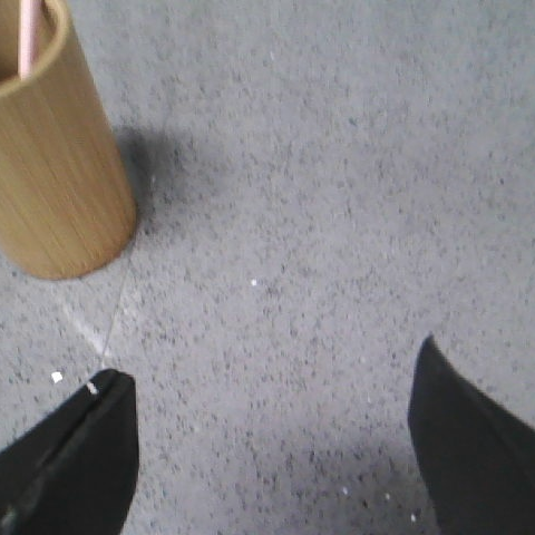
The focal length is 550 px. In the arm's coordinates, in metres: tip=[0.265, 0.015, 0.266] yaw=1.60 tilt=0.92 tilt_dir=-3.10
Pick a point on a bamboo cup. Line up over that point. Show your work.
Bamboo cup: at (23, 151)
Where the gripper would land: (284, 509)
Gap right in the picture ≈ -0.099 m
Gap up in the picture ≈ 0.121 m
Picture right, in the arm's axes = (cos(yaw), sin(yaw)) = (cos(1.60), sin(1.60)) = (-0.029, 1.000)
Picture up, in the arm's axes = (-sin(yaw), cos(yaw)) = (-1.000, -0.029)
Move = gap right · picture right + gap up · picture up = -0.099 · (-0.029, 1.000) + 0.121 · (-1.000, -0.029) = (-0.118, -0.103) m
Goal = tip + move = (0.265, 0.015) + (-0.118, -0.103) = (0.147, -0.088) m
Length of the move = √((-0.118)² + (-0.103)²) = 0.157 m
Already lined up (within 0.02 m)? 0.157 ≥ 0.02, so no
